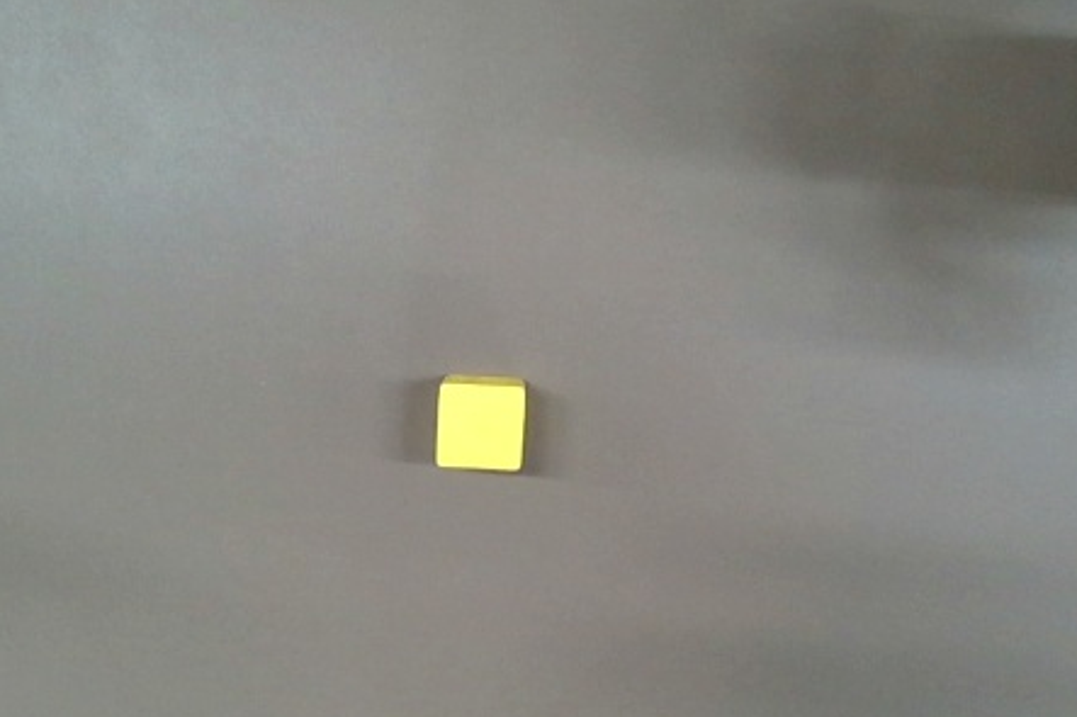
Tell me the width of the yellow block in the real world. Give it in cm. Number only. 4.9
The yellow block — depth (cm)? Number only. 54.6
